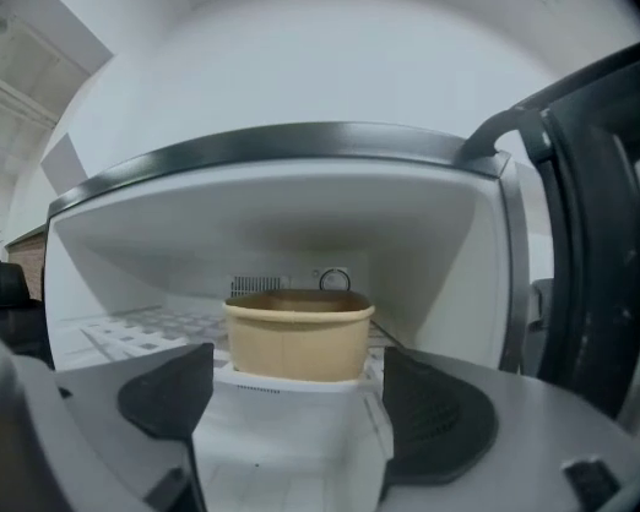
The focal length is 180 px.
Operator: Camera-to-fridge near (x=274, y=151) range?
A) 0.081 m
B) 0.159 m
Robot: A) 0.081 m
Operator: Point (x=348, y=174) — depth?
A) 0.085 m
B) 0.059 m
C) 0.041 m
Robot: A) 0.085 m
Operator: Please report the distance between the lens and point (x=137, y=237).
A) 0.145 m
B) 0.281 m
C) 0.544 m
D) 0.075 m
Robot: A) 0.145 m
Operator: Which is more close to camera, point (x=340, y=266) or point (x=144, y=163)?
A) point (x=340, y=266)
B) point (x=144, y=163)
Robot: B) point (x=144, y=163)
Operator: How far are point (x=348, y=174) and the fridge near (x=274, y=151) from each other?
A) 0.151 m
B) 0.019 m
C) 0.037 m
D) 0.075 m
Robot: C) 0.037 m
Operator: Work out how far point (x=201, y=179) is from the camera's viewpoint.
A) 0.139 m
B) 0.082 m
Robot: B) 0.082 m
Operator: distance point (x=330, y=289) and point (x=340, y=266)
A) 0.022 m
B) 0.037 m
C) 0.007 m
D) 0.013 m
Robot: B) 0.037 m
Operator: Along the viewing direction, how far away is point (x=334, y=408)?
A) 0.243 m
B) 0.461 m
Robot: A) 0.243 m
